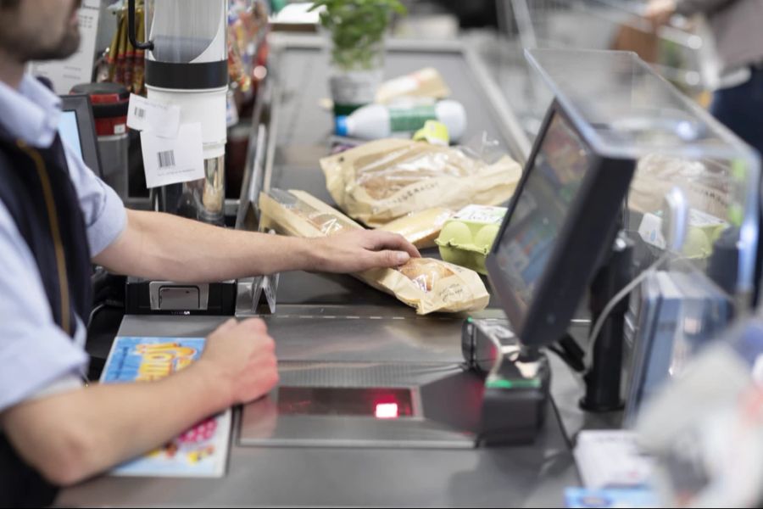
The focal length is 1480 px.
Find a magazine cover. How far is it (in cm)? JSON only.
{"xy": [192, 441], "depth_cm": 168.4}
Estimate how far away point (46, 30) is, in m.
1.645
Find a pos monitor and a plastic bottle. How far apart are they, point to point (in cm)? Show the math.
Pos monitor: pixel (554, 232), depth ≈ 169.0 cm
Plastic bottle: pixel (401, 119), depth ≈ 278.6 cm
Difference across the image ≈ 28.0 cm
Depth difference = 278.6 − 169.0 = 109.6 cm
Straight-line distance = √(difference across the image² + depth difference²) = √(28.0² + 109.6²) = 113.1 cm
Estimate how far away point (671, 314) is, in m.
1.669
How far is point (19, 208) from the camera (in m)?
1.637
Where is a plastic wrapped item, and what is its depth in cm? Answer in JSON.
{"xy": [395, 282], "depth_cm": 207.8}
